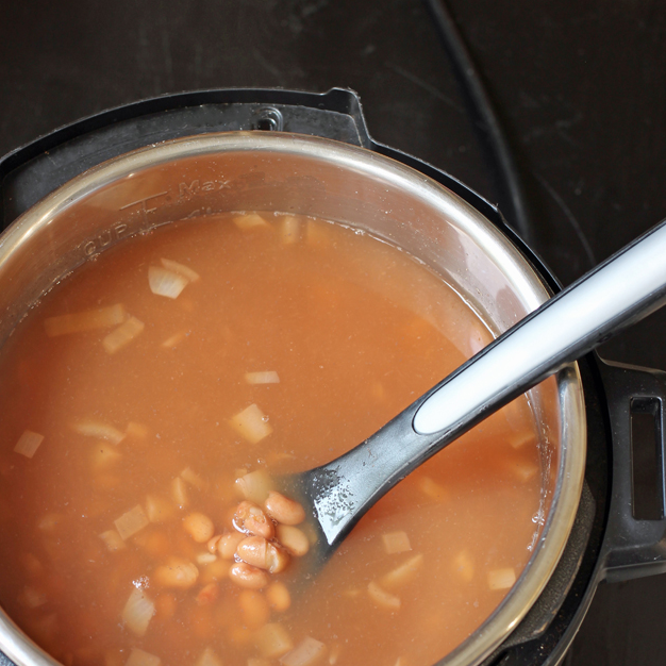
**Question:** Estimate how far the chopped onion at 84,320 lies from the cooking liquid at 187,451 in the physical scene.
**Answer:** Around 0.081 m.

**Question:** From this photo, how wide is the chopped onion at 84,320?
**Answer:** Around 0.008 m.

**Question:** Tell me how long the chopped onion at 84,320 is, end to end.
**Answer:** Around 0.036 m.

